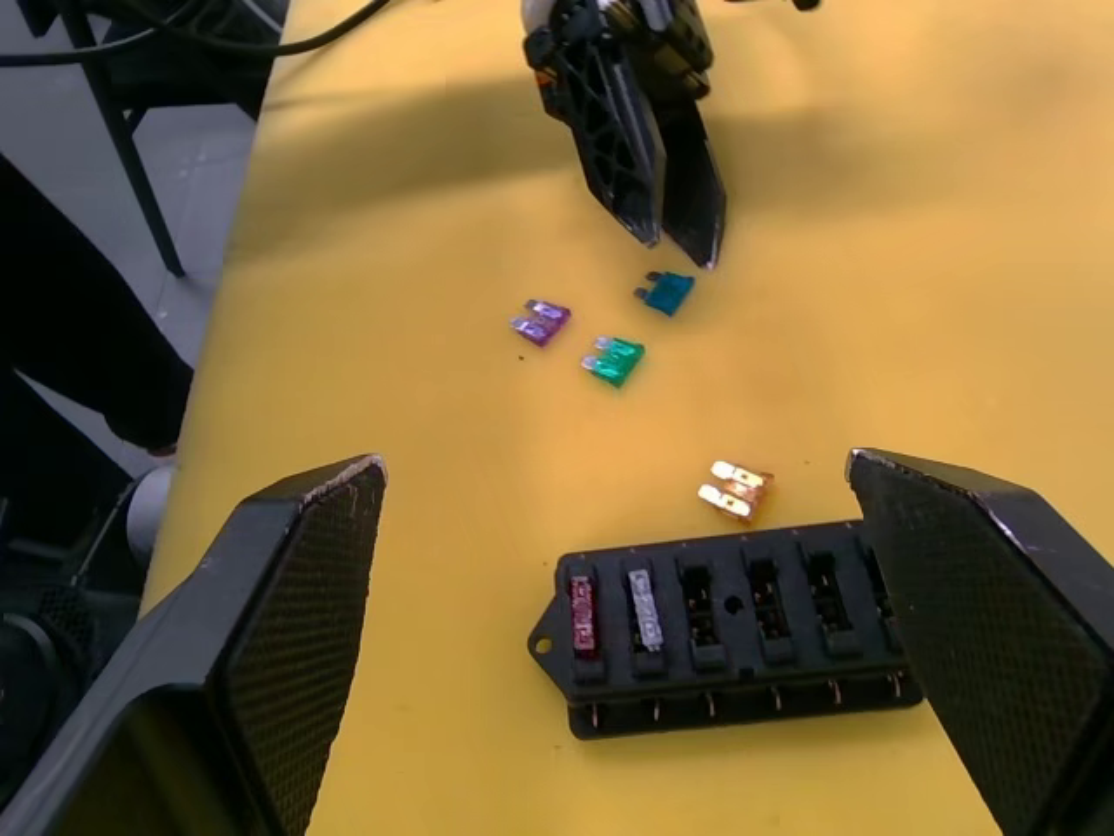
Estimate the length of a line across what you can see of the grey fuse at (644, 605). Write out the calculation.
Physical size ≈ 2.0 cm
Endpoints: (637, 569), (654, 651)
Apparent size = √((654 - 637)² + (651 - 569)²) = 84 px
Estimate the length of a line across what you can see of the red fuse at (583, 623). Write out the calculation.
Physical size ≈ 2.0 cm
Endpoints: (581, 575), (585, 657)
Apparent size = √((585 - 581)² + (657 - 575)²) = 82 px
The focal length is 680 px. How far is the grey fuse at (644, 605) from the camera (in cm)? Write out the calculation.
Depth = focal length · physical size / apparent size = 680 · 2.0 / 84 = 16.2 cm
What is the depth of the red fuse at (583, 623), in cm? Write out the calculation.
Depth = focal length · physical size / apparent size = 680 · 2.0 / 82 = 16.6 cm
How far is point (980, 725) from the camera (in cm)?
7.4
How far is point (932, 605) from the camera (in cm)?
8.4
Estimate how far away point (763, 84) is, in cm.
30.5
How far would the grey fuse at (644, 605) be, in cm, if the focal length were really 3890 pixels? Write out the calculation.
Depth = focal length · physical size / apparent size = 3890 · 2.0 / 84 = 92.6 cm
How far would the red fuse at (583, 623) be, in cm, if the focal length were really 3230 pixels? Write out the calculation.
Depth = focal length · physical size / apparent size = 3230 · 2.0 / 82 = 78.8 cm
